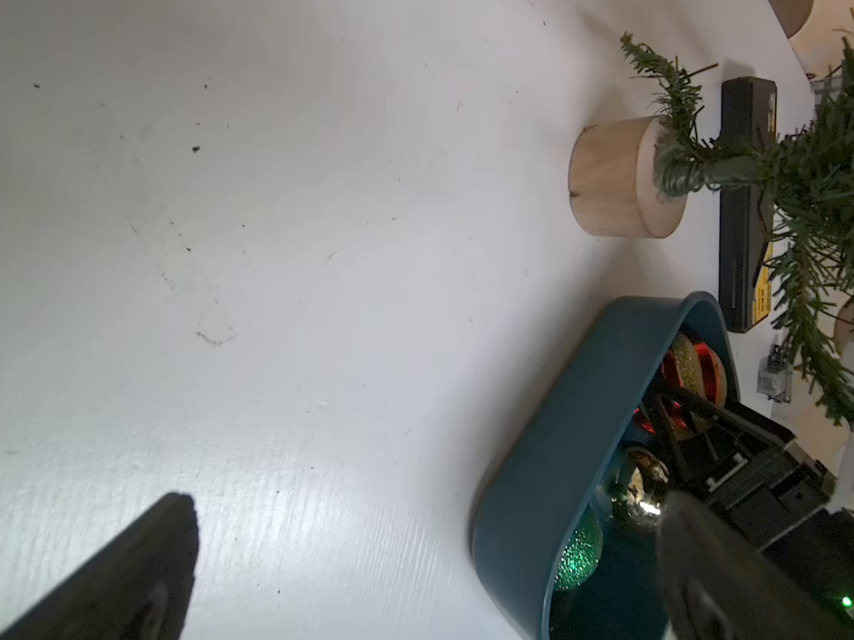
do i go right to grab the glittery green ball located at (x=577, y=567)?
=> Yep.
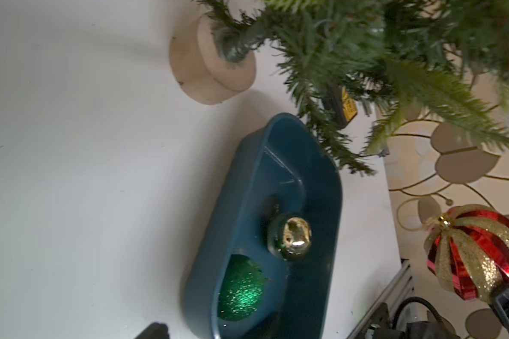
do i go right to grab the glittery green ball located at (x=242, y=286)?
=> Nope.
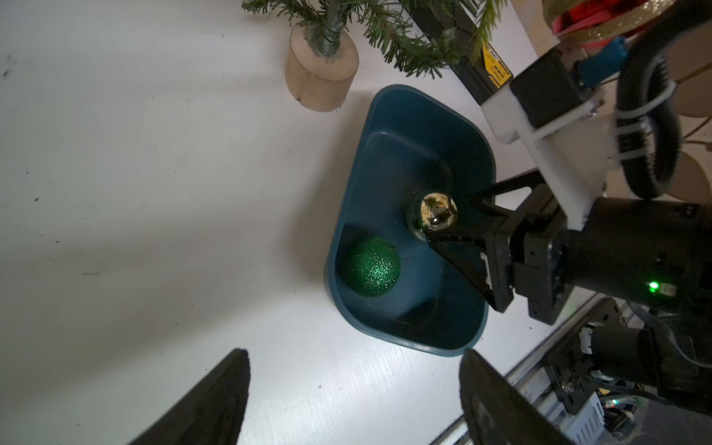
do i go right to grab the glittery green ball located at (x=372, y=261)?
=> Yep.
